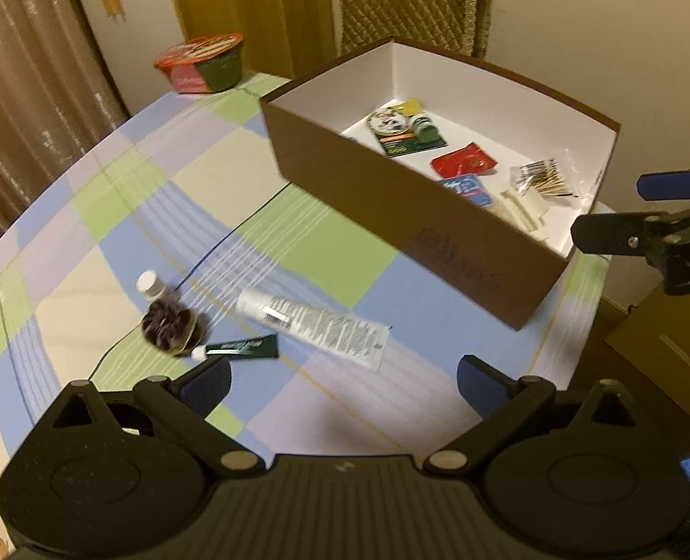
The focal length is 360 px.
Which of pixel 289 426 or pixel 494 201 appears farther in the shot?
pixel 494 201

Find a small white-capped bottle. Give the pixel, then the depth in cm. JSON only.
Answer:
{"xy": [149, 284], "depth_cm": 32.2}

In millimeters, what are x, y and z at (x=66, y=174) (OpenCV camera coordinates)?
(-557, -208, 528)

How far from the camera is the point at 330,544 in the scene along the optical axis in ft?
0.13

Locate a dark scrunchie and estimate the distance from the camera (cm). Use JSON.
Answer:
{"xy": [170, 325], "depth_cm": 30.4}

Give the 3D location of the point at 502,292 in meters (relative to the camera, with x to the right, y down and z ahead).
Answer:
(0.134, 0.011, 0.282)

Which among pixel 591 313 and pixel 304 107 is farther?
pixel 304 107

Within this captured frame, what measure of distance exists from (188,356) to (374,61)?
0.45 m

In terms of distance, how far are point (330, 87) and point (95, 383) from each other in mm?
456

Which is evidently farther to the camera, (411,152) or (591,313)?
(411,152)

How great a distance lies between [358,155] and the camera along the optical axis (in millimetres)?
295

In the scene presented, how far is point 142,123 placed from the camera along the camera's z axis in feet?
1.89

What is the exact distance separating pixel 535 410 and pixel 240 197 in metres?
0.43

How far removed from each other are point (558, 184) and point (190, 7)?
0.81 meters

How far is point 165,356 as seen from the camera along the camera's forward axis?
326 millimetres

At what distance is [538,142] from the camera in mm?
392

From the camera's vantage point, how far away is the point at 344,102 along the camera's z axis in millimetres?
448

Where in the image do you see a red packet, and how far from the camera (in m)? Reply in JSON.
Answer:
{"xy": [464, 160], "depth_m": 0.394}

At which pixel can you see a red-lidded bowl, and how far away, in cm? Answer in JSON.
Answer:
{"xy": [204, 64], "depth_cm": 51.9}

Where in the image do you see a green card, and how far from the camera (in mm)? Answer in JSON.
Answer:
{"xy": [407, 129], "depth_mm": 471}

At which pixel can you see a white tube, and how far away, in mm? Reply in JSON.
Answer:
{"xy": [314, 325], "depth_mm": 313}

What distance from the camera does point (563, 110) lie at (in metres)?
0.33

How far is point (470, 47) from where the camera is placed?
2.190 ft
